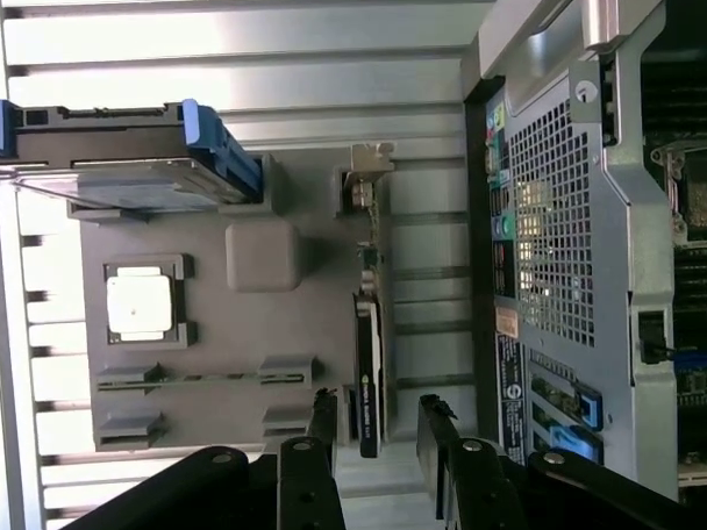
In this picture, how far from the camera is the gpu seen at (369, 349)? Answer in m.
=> 0.251 m
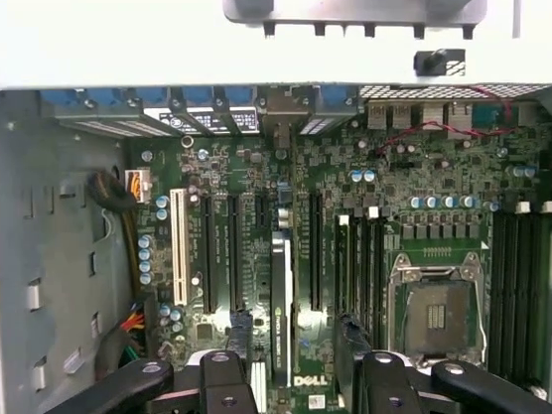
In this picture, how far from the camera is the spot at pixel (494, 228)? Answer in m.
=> 0.303 m
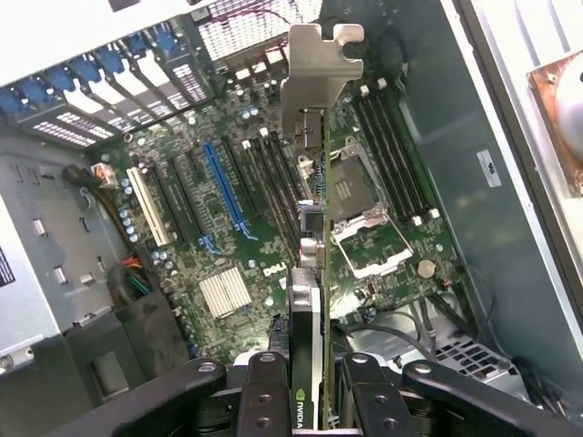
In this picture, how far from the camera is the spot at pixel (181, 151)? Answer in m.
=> 0.383 m
